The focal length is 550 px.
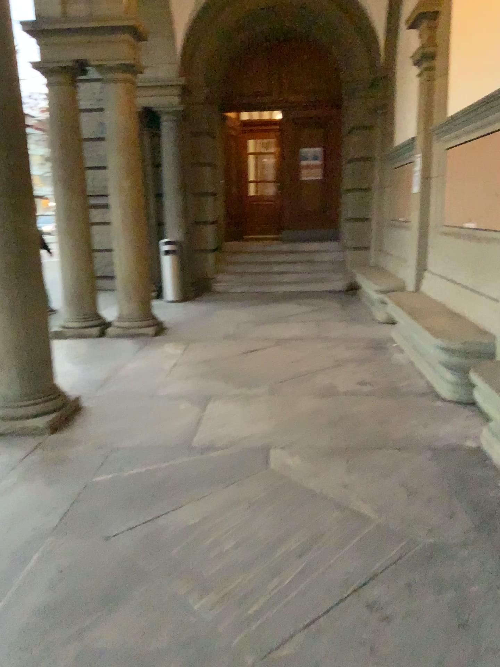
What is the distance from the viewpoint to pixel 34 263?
3.80m

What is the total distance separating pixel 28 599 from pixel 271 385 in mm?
2709

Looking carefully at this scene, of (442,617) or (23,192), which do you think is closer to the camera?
(442,617)

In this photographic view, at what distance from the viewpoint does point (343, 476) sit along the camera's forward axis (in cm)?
304

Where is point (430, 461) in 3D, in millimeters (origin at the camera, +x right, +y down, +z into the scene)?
(1039, 776, 3186)

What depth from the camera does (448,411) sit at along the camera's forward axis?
3.95m

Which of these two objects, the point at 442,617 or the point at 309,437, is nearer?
the point at 442,617

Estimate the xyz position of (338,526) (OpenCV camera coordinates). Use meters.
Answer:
(0.42, 0.93, 2.57)

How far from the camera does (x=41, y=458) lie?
3.35m

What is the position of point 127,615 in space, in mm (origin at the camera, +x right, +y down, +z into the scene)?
(-445, 1059, 2033)

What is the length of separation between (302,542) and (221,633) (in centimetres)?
63

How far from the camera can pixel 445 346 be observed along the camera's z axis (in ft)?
13.7

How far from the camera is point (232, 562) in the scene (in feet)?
7.62

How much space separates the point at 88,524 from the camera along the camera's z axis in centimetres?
263

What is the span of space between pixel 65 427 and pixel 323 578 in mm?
2245

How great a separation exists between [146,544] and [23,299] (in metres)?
2.05

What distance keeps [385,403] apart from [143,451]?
182 centimetres

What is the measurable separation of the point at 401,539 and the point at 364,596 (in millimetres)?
430

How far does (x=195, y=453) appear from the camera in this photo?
3373mm

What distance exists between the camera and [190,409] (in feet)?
13.4
